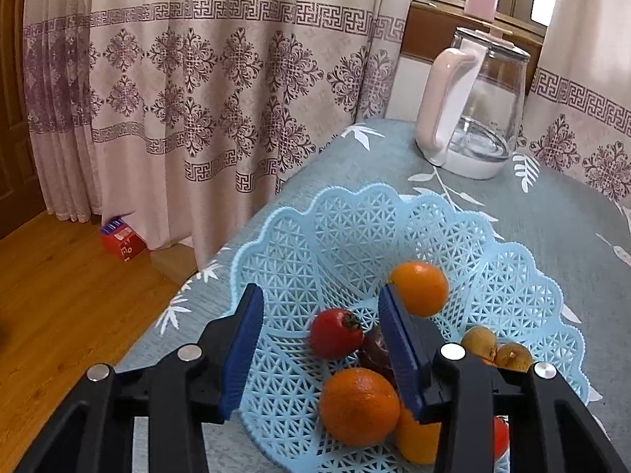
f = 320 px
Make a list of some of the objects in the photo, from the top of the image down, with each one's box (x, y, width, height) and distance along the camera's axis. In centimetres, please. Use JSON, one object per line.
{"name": "glass electric kettle", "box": [415, 28, 114, 151], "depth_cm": 37.5}
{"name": "red box", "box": [99, 217, 47, 45], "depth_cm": 106.3}
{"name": "orange fruit", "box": [388, 261, 61, 56], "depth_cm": 19.0}
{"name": "red tomato", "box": [310, 308, 54, 52], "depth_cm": 16.1}
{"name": "brown round fruit", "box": [357, 324, 39, 64], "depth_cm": 14.7}
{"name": "brown round fruit", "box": [460, 326, 37, 36], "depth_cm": 16.9}
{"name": "brown round fruit", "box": [494, 342, 40, 30], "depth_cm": 15.2}
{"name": "orange fruit", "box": [319, 367, 80, 80], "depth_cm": 11.8}
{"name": "orange fruit", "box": [396, 405, 45, 60], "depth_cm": 11.3}

